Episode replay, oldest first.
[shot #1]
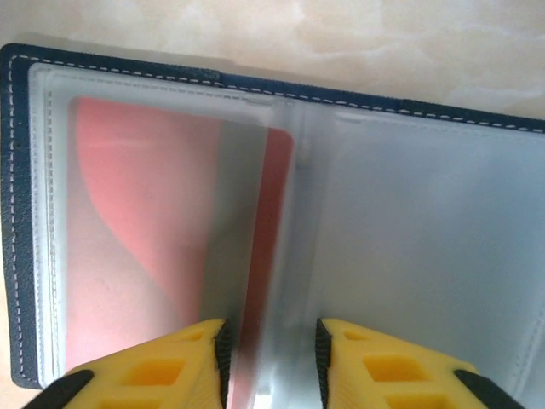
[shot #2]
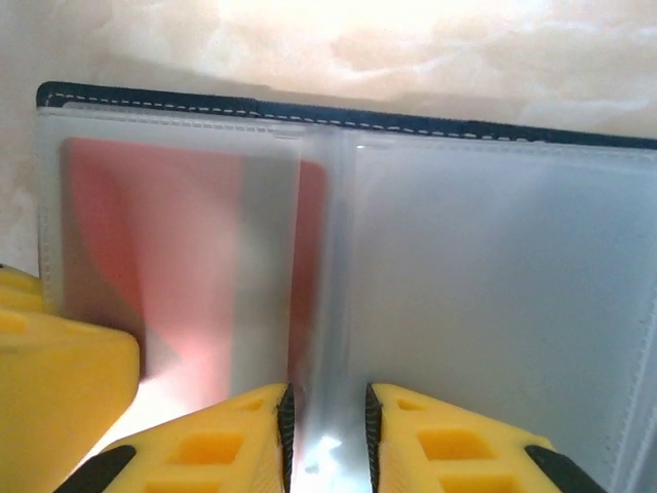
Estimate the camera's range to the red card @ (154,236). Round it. The range from the camera to the red card @ (154,236) is 4in.
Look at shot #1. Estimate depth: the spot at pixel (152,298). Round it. The z-distance from the camera to the spot at pixel (152,298) is 4in.
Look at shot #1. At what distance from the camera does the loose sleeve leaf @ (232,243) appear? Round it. From the lens, the loose sleeve leaf @ (232,243) is about 3in away.
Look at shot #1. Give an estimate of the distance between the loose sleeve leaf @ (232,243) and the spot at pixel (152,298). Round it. The direct distance between the loose sleeve leaf @ (232,243) and the spot at pixel (152,298) works out to 1in.
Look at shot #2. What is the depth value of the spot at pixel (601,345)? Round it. Judging by eye, the spot at pixel (601,345) is 3in from the camera.
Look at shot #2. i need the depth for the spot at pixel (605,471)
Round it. Along the camera's viewing axis, the spot at pixel (605,471) is 3in out.
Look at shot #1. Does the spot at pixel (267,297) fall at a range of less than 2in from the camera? no
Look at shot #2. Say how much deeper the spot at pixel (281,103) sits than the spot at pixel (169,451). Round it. From the camera, the spot at pixel (281,103) is more distant than the spot at pixel (169,451) by 1in.
